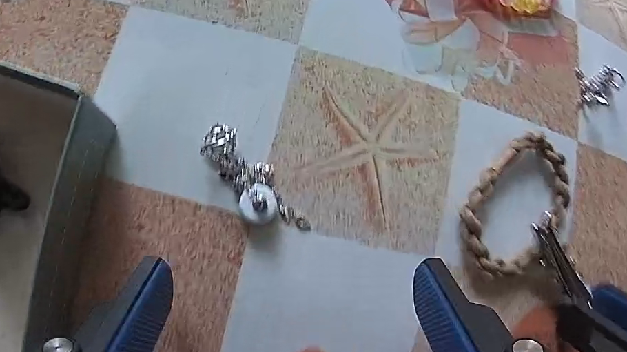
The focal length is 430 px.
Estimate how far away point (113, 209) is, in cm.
13.4
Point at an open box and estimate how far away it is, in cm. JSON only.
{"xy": [85, 179], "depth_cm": 11.9}
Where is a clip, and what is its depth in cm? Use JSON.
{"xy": [554, 253], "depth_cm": 14.7}
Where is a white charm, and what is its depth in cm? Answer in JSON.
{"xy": [247, 179], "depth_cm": 14.0}
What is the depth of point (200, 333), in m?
0.130
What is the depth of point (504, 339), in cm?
7.6
